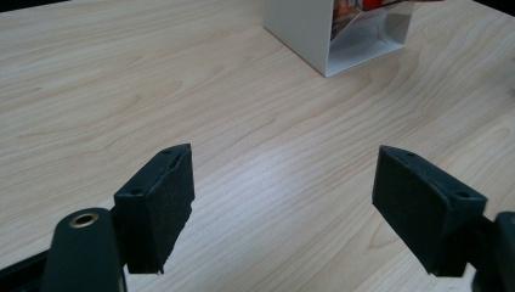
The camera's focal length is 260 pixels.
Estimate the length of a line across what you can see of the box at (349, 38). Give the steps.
True size ≈ 16.3 cm
Opposite edges: (278, 38), (405, 38)
Apparent size = 405 − 278 = 127 px
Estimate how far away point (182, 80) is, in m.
0.270
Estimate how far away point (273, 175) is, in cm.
20.6
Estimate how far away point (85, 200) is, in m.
0.184
